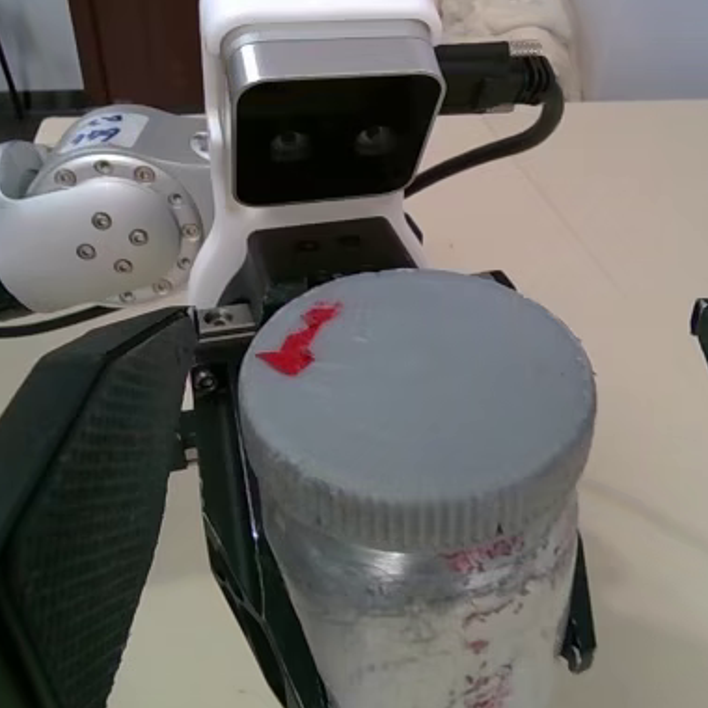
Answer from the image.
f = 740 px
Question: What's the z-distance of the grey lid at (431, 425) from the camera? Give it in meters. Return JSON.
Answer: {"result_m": 0.083}

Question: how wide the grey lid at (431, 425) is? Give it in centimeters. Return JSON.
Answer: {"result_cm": 4.2}

